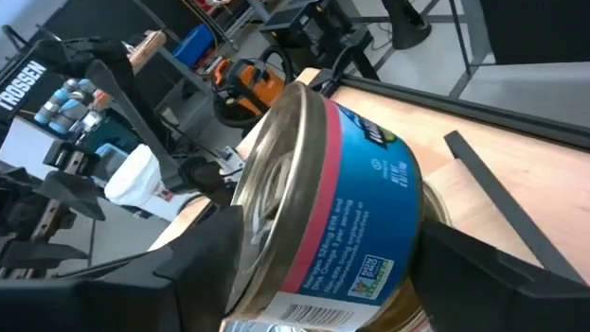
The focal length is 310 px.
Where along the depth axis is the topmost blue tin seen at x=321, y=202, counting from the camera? Approximately 0.08 m
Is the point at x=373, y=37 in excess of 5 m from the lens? Nope
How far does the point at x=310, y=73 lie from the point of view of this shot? Approximately 0.82 m
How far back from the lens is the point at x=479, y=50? Approximately 1.42 m
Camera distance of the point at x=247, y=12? Approximately 3.88 m
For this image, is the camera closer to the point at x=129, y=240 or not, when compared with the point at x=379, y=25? Nope
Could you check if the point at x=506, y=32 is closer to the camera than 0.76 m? Nope
